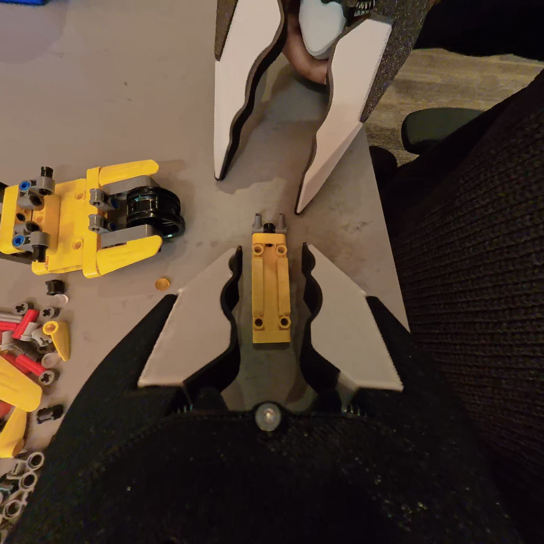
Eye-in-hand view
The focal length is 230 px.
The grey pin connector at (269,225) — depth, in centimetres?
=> About 16.0 cm.
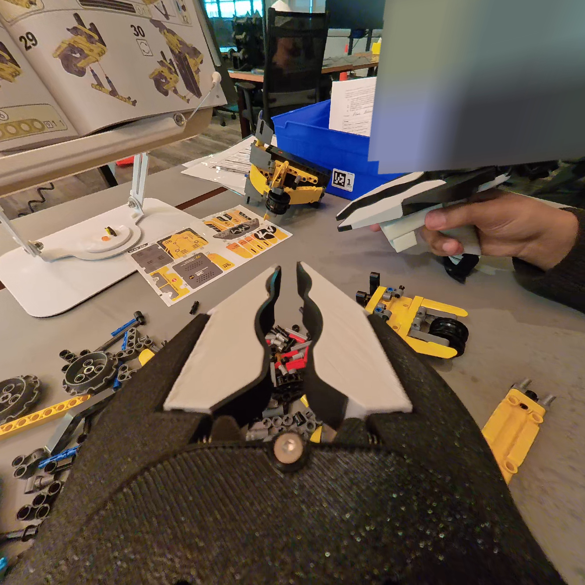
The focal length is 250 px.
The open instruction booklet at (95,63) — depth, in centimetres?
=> About 19.6 cm.
